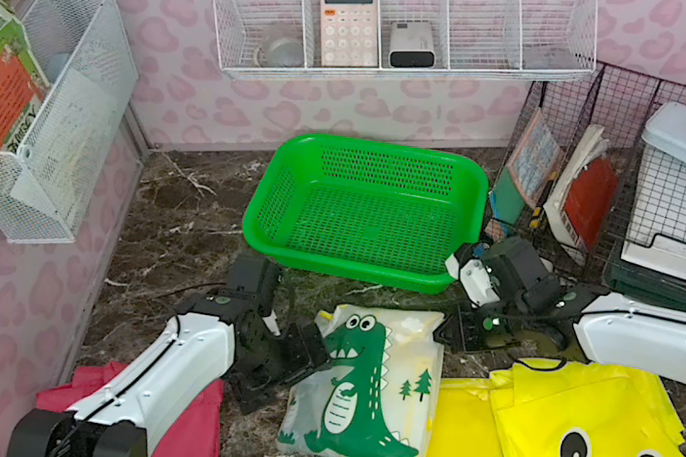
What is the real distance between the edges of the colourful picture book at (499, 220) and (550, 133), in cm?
20.7
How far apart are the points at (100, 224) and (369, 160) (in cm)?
50.8
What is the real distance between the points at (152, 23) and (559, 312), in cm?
83.4
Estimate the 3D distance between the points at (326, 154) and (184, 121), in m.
0.312
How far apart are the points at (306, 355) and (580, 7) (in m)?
0.673
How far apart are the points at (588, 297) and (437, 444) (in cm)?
31.9
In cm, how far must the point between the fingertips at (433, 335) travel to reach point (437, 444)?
14.6
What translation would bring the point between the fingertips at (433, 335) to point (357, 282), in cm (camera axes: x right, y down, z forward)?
-12.1, -5.7, 14.0
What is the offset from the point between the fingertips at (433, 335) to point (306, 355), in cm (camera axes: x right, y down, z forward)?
-16.7, 0.3, -10.1
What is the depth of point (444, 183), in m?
1.119
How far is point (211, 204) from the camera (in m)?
1.146
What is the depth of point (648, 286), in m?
0.901
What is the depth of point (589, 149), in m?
1.052
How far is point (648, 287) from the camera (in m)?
0.895
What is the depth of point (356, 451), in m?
0.824
